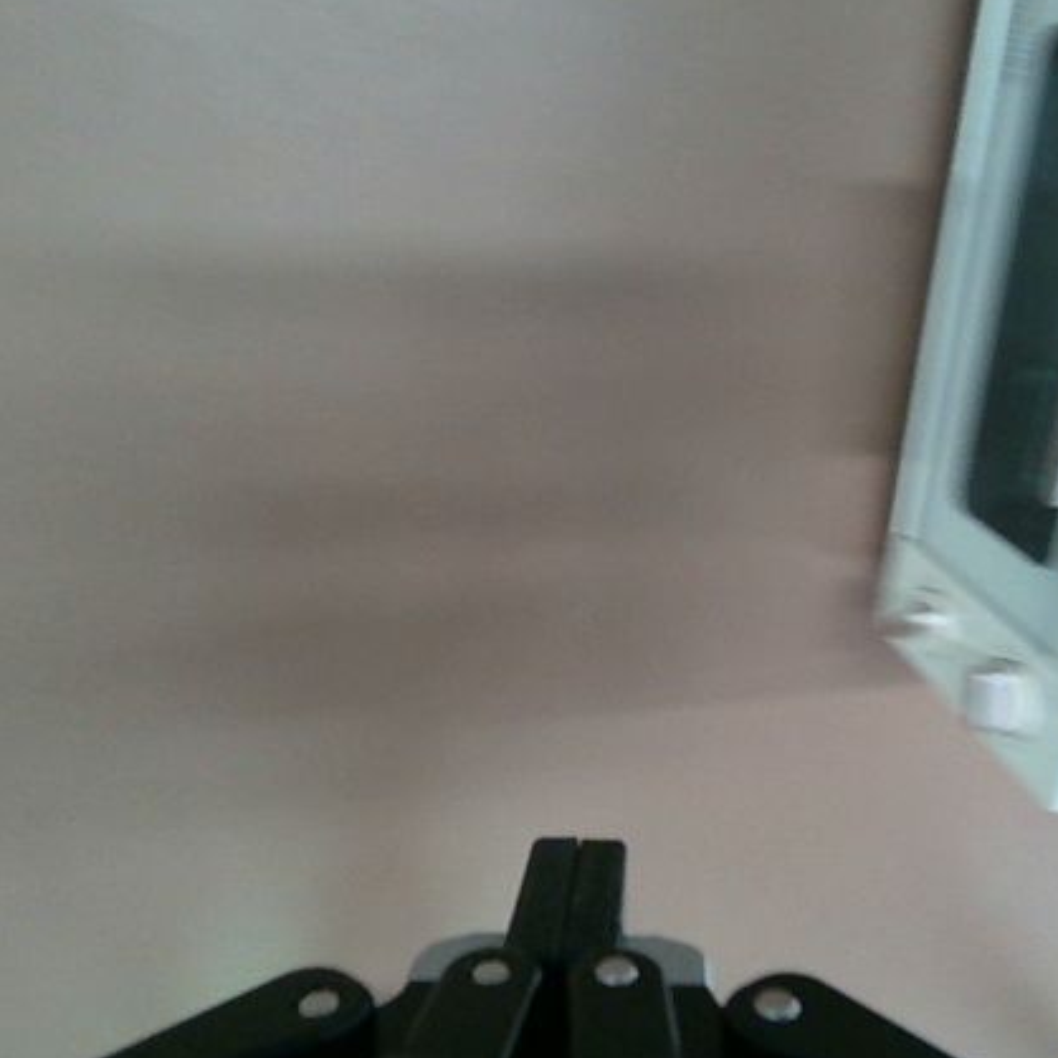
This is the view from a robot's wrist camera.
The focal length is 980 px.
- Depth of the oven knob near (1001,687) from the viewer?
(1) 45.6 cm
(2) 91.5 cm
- 1
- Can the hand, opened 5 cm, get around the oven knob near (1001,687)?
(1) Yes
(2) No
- 1
